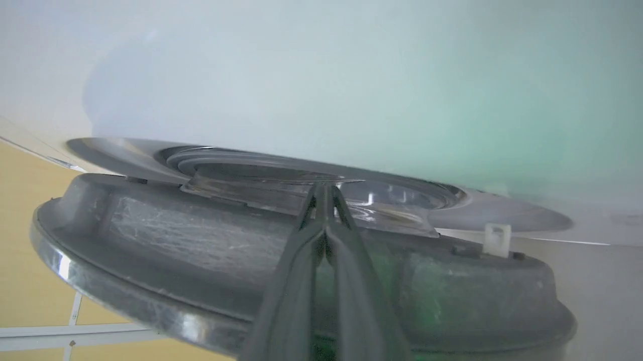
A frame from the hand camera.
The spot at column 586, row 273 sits 422 millimeters from the camera.
